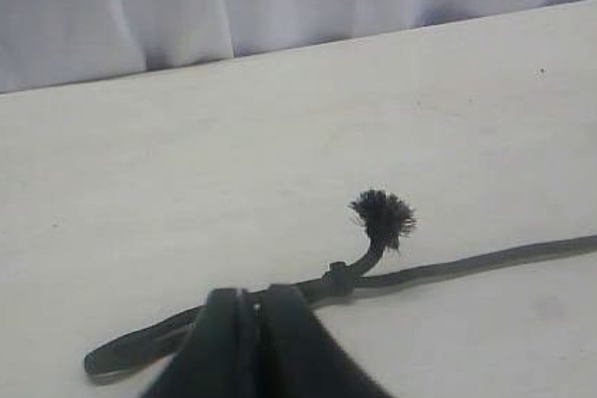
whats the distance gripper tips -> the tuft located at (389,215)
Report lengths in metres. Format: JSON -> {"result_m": 0.320}
